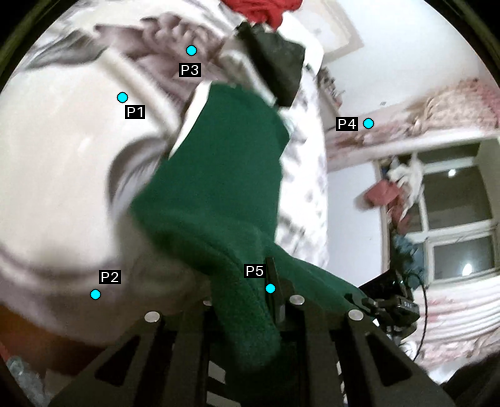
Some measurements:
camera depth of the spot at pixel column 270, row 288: 9 cm
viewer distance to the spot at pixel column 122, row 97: 21 cm
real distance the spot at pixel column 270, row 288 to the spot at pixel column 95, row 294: 22 cm
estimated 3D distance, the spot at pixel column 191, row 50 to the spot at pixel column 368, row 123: 147 cm
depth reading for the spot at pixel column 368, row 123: 125 cm
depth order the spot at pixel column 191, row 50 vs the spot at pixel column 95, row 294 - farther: the spot at pixel column 191, row 50
